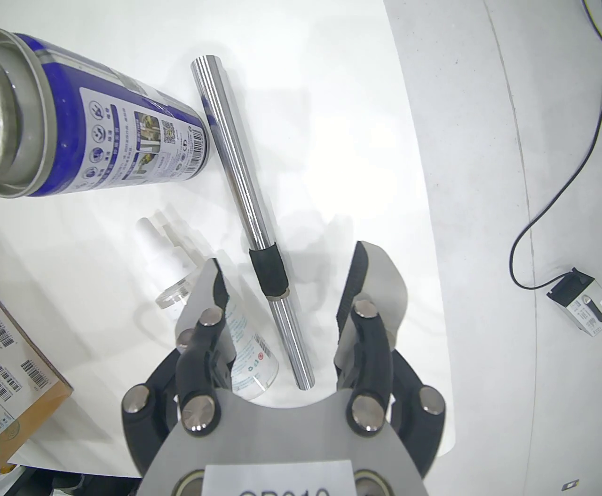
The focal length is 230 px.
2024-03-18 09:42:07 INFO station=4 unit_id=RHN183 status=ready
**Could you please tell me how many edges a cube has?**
Twelve edges

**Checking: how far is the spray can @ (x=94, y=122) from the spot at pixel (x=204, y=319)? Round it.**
0.07 m.

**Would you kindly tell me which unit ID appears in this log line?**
The unit ID in the log line is RHN183.

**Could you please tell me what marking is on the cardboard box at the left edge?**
Black barcodes on white labels

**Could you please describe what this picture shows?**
A robot gripper is held over a white table with a shiny metal tube, a blue can, a clear bottle with a white top and a cardboard box, with a pale floor and a black cable off to the side.

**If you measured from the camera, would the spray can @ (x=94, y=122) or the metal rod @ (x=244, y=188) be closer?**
The spray can.

